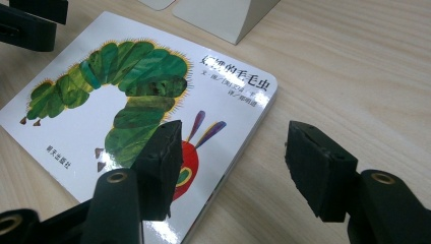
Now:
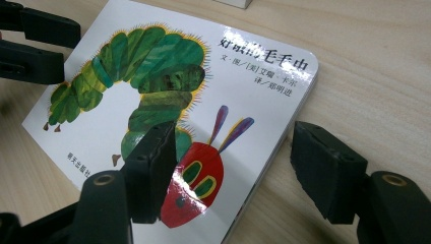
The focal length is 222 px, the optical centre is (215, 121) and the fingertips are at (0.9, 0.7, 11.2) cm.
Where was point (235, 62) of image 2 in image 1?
[213, 77]
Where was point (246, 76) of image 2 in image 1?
[221, 89]
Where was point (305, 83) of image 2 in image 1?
[267, 97]
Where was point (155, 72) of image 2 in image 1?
[142, 79]
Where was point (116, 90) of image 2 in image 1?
[103, 92]
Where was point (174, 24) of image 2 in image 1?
[162, 42]
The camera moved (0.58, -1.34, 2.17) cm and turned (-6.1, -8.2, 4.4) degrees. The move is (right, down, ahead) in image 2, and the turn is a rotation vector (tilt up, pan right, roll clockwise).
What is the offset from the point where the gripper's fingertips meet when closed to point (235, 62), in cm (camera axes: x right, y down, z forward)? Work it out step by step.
Same point in image 1: (213, 77)
Lens distortion: small
Without the rotation = (213, 77) rotated by (6.1, 8.2, -4.4) degrees = (241, 50)
Shift in y = 50 - 62 = -12 px
Pixels from centre = 50 - 121 = -71 px
Depth = (focal length * move down - pixels from centre * move ahead) / shift = (222 * (-1.34) - (-71) * 2.17) / (-12) = (-297.48 - (-154.07)) / (-12) = -143.41 / (-12) = 12.0 cm
Right of the camera = (x - centre x) * depth / focal length = (235 - 215) * 12.0 / 222 = 1.1 cm
Down from the camera = (y - centre y) * depth / focal length = (62 - 121) * 12.0 / 222 = -3.2 cm
From the fingertips = (right, down, depth) - fingertips = (1.1, -3.2, 12.0) - (0.9, 0.7, 11.2) = (0.2, -3.9, 0.8) cm
Between the fingers? no
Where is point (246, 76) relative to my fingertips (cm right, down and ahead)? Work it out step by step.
Same point in image 1: (221, 89)
Lens distortion: small
Without the rotation = (221, 89) rotated by (6.1, 8.2, -4.4) degrees = (250, 62)
Shift in y = 62 - 76 = -14 px
Pixels from centre = 62 - 121 = -59 px
Depth = (focal length * move down - pixels from centre * move ahead) / shift = (222 * (-1.34) - (-59) * 2.17) / (-14) = (-297.48 - (-128.03)) / (-14) = -169.45 / (-14) = 12.1 cm
Right of the camera = (x - centre x) * depth / focal length = (246 - 215) * 12.1 / 222 = 1.7 cm
Down from the camera = (y - centre y) * depth / focal length = (76 - 121) * 12.1 / 222 = -2.5 cm
From the fingertips = (right, down, depth) - fingertips = (1.7, -2.5, 12.1) - (0.9, 0.7, 11.2) = (0.8, -3.2, 0.9) cm
Between the fingers? no
